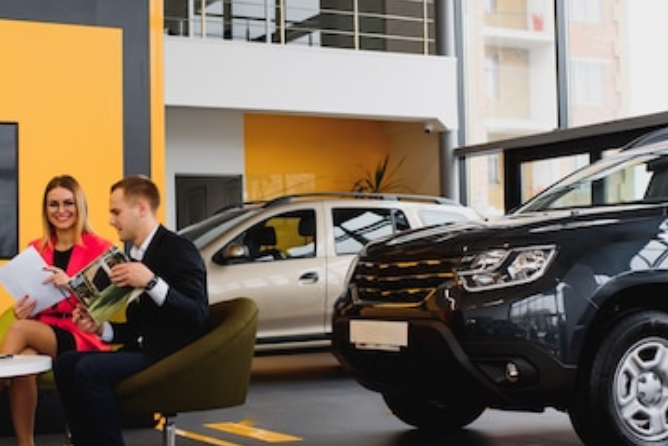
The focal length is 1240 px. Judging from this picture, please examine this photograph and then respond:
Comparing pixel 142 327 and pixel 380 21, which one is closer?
pixel 142 327

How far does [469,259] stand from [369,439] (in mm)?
1451

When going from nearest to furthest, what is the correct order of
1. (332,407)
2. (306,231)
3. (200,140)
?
(332,407) < (306,231) < (200,140)

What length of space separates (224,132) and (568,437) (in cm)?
926

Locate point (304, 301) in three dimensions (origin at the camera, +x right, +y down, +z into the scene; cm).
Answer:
(-22, 58, 906)

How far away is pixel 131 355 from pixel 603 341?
1.91 m

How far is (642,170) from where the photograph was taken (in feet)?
20.2

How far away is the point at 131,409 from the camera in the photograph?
4.75 m

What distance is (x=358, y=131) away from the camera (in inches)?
651

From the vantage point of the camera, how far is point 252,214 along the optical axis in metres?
9.18

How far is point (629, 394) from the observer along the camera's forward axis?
518cm

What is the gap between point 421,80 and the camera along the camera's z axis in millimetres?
14687

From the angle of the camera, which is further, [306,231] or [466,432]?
[306,231]

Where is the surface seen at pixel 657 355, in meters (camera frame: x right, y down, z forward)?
(1.33, 0.55, 5.23)

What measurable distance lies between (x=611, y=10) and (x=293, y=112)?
3605 millimetres

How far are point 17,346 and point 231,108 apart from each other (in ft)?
27.2

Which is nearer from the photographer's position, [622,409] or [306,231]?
[622,409]

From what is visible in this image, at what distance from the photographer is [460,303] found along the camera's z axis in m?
5.14

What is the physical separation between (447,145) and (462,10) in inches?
69.0

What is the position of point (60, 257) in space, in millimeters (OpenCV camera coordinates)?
(-1225, 155, 5502)

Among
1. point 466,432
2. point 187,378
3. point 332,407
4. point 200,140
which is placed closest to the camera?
point 187,378

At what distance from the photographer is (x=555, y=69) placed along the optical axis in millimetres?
14314

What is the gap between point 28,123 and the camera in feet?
22.3
